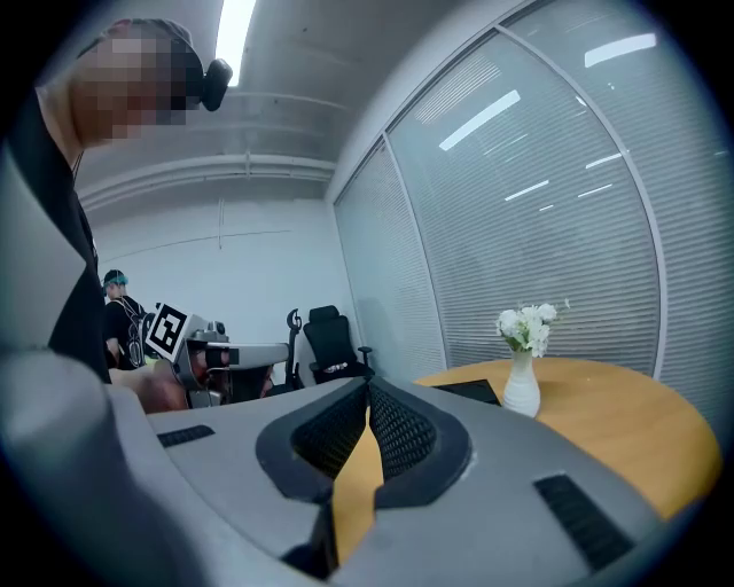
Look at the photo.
### If you measured straight from the point at pixel (469, 390) to the point at (223, 303) with a ruler, what would you get (m)?
2.10 metres

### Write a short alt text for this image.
A wide-angle view from a gripper shows a table with a white vase of flowers and two people in an office room.

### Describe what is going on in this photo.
A grey gripper with dark jaws reaches over a wooden table in an office-like room, where a vase of flowers stands. A person wearing a cap and a head-mounted device is close by on the left, and another person is further back. Behind them are black office chairs, a pale wall and a glass partition with blinds.

### Quick one: depth of the point at pixel (469, 390) (m)?
0.42 metres

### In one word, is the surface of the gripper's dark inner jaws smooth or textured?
Textured

### What depth does the camera see the point at (248, 178) at (m)?
1.47 metres

